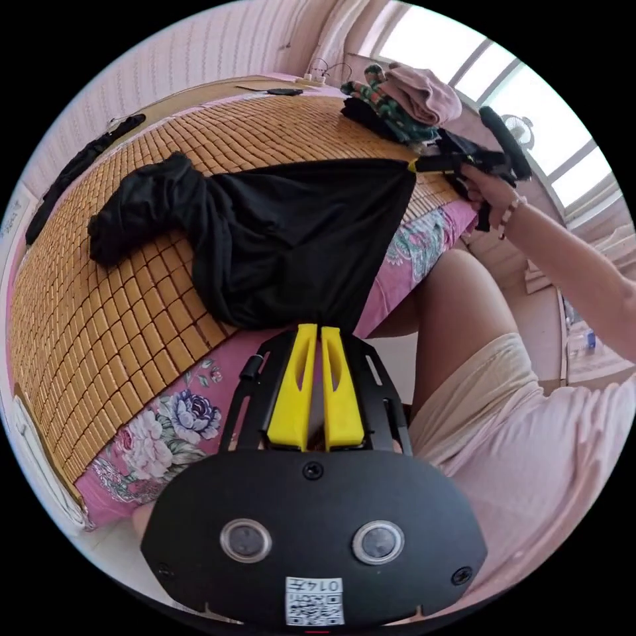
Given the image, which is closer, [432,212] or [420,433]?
[420,433]

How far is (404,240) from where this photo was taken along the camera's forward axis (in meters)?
0.343

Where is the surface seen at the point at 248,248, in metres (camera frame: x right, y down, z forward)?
(-0.100, -0.107, 0.238)

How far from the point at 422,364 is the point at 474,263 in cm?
27.1

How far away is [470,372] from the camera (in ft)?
0.718

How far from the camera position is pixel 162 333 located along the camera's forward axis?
0.200m

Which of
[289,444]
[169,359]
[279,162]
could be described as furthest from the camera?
[279,162]

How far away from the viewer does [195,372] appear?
0.208 metres

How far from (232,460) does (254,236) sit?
0.878ft

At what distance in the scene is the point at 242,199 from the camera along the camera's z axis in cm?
23.9

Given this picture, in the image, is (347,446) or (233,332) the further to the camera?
(233,332)

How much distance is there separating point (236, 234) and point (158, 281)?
0.138m

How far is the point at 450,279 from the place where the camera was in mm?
339

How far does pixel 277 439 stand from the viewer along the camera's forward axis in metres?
0.060

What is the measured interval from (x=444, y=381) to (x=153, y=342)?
43.5cm

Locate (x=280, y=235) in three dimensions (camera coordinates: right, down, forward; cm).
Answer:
(-5.6, -12.7, 24.4)

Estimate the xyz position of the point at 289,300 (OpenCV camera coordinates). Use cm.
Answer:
(-3.6, -2.9, 21.6)

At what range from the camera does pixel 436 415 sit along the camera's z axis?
0.233 metres

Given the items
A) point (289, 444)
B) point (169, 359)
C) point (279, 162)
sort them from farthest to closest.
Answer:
point (279, 162) > point (169, 359) > point (289, 444)

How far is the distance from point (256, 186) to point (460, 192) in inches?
30.30

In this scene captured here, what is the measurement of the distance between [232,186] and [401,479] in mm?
374

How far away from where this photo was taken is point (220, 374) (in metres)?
0.218

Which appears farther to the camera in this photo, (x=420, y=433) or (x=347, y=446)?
(x=420, y=433)
